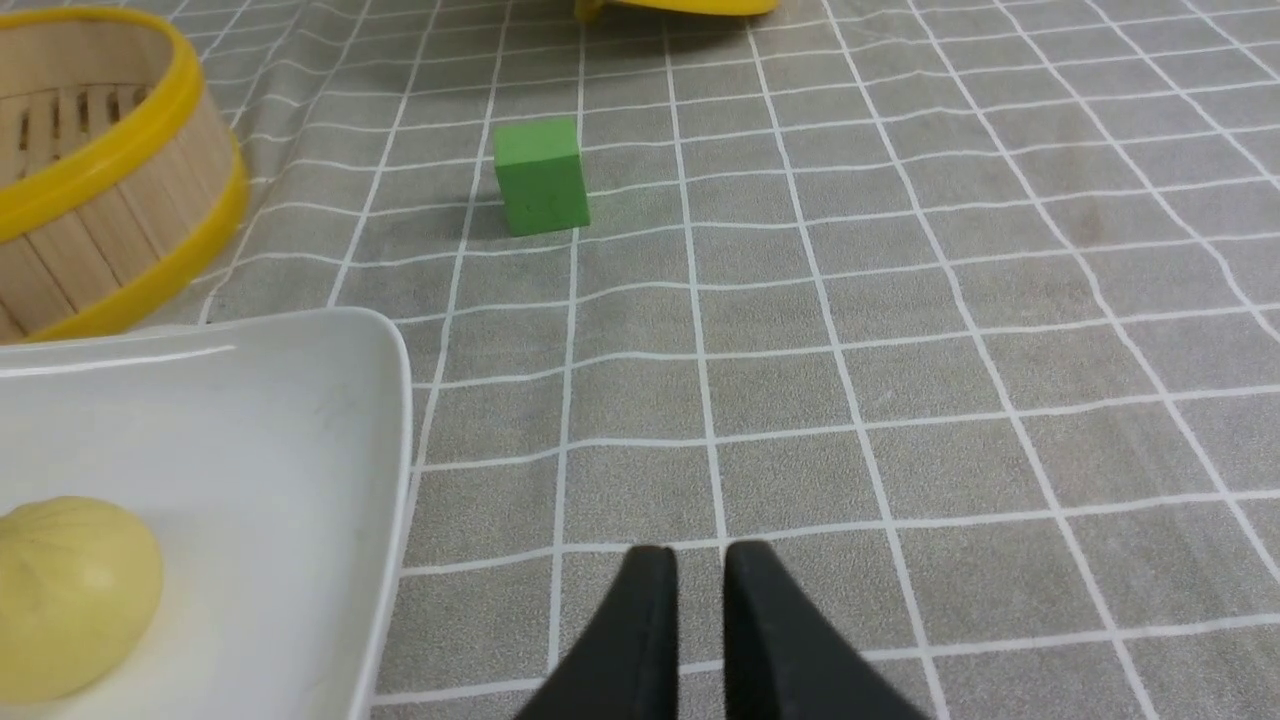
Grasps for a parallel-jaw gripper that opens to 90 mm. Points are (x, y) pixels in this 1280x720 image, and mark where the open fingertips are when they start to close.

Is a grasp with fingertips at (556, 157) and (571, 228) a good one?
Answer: Yes

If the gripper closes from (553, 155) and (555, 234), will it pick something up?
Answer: Yes

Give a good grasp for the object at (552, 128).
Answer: [[482, 202], [608, 184]]

